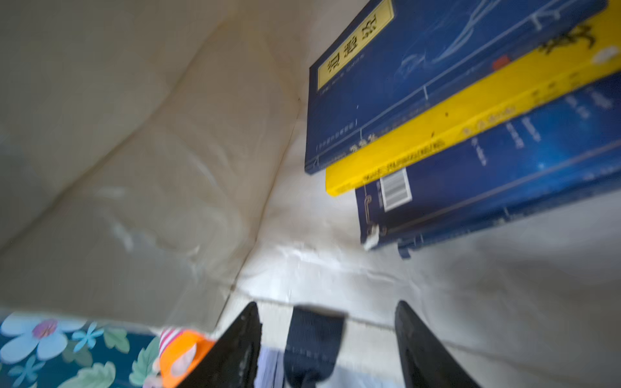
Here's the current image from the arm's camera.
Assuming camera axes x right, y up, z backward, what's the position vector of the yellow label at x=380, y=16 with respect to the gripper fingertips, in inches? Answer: [2.0, 7.3, -3.5]
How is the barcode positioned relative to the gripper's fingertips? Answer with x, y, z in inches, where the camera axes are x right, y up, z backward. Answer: [2.2, 2.1, -2.8]
